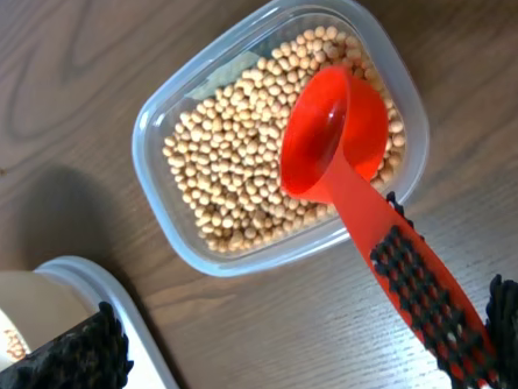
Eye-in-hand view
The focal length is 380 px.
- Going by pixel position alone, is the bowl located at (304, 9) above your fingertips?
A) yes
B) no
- A) yes
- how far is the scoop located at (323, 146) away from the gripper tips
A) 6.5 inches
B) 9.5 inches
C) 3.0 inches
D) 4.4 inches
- D) 4.4 inches
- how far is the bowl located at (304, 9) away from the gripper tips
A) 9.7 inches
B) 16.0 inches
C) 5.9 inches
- C) 5.9 inches
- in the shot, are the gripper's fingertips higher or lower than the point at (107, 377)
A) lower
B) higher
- B) higher
